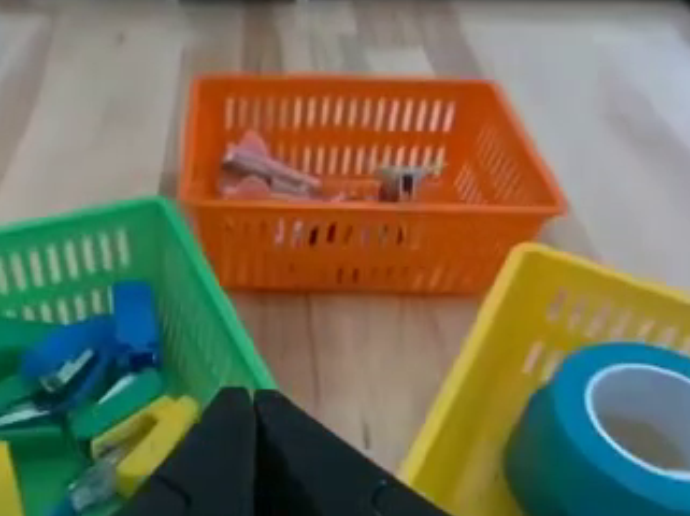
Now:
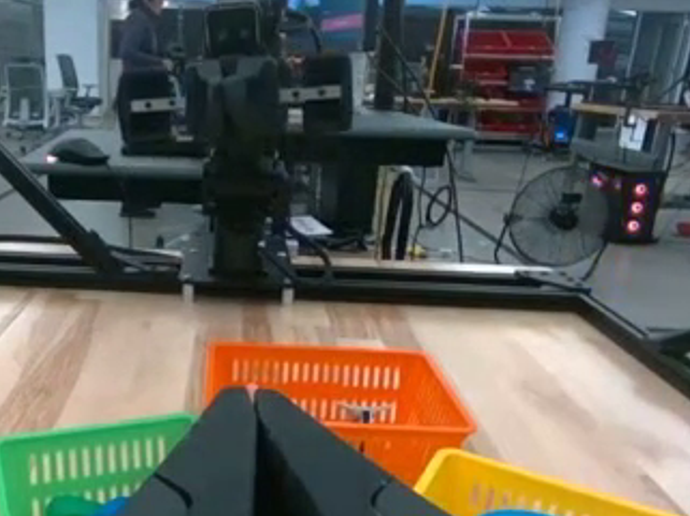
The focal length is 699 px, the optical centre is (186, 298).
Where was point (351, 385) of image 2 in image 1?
[385, 129]
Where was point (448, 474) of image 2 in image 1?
[525, 285]
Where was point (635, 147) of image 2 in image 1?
out of view
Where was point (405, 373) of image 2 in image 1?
[461, 110]
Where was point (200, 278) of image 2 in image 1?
out of view
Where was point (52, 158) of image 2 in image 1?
out of view
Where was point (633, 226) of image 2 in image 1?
out of view
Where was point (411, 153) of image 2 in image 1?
out of view
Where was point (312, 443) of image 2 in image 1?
on the gripper
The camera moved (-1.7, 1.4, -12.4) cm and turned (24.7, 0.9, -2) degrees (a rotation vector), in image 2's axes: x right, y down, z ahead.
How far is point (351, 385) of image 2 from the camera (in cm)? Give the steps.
In image 1: (385, 129)
Lens distortion: small
Corrected for the turn = (385, 129) rotated by (-24.7, -0.9, 2) degrees = (372, 442)
Parallax in y = 442 − 385 = 57 px
Pixels from centre = 442 − 298 = 144 px
Depth = (focal length × move down − pixels from centre × move ahead) ÷ parallax = (699 × 1.4 − 144 × (-12.4)) ÷ 57 = (978.6 − (-1785.6)) ÷ 57 = 2764.2 ÷ 57 = 48.5 cm
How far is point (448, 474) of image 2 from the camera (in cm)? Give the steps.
In image 1: (525, 285)
Lens distortion: small
Corrected for the turn = (525, 285) rotated by (-24.7, -0.9, 2) degrees = (537, 616)
Parallax in y = 616 − 474 = 142 px
Pixels from centre = 616 − 298 = 318 px
Depth = (focal length × move down − pixels from centre × move ahead) ÷ parallax = (699 × 1.4 − 318 × (-12.4)) ÷ 142 = (978.6 − (-3943.2)) ÷ 142 = 4921.8 ÷ 142 = 34.7 cm
